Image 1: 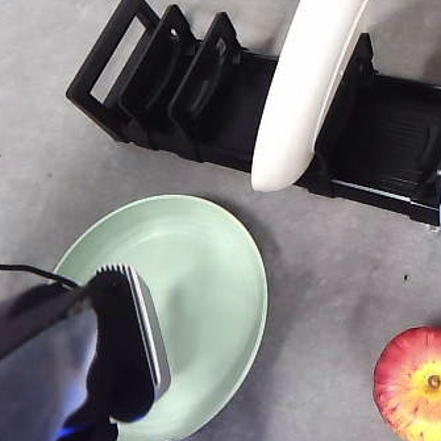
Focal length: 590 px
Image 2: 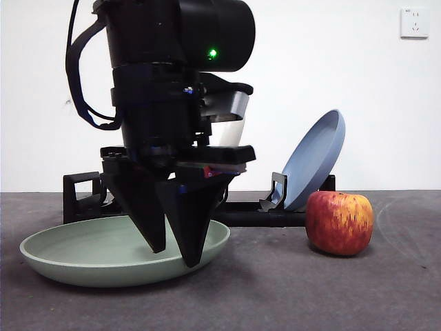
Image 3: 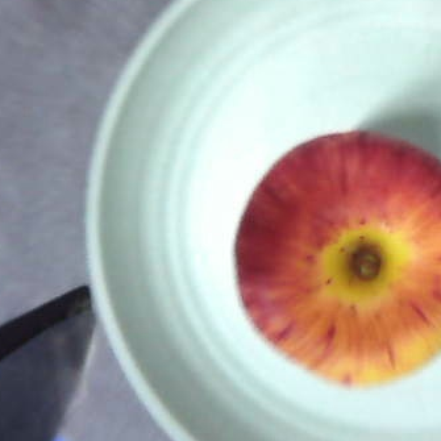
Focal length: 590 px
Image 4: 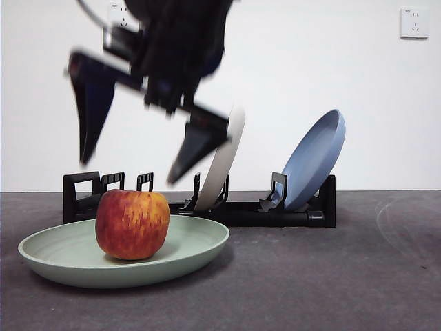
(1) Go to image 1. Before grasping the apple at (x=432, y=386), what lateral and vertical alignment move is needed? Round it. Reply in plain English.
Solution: Go 7 cm right and 16 cm down.
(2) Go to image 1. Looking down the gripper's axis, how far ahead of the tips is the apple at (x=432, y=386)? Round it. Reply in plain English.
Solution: I'd say 17 cm.
